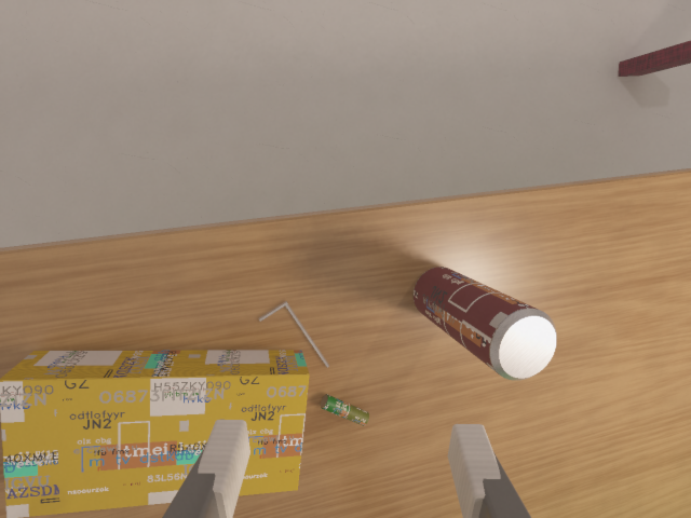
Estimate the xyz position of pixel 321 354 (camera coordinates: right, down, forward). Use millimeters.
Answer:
(-23, 91, 368)

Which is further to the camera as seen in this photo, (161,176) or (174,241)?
(161,176)

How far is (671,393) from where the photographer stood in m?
0.507

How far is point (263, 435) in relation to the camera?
0.321 metres

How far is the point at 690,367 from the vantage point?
1.659ft

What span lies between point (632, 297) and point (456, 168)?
72.9cm

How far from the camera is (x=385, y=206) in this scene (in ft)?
1.176

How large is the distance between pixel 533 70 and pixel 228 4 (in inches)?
33.31

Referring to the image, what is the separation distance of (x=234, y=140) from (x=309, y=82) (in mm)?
238

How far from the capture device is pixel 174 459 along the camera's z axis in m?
0.306

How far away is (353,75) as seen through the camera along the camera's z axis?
99.2cm

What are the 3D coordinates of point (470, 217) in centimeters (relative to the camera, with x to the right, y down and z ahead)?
(12.3, -4.1, 38.0)

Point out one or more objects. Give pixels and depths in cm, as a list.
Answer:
- battery (344,409): 37.5 cm
- can (487,323): 26.7 cm
- hex key (299,325): 35.6 cm
- box (143,424): 29.4 cm

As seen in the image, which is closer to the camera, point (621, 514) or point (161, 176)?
point (621, 514)

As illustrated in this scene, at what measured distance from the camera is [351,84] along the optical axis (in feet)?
3.267

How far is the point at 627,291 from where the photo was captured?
0.451m

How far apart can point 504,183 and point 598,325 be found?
79.9 cm

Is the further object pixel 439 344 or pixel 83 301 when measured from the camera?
pixel 439 344
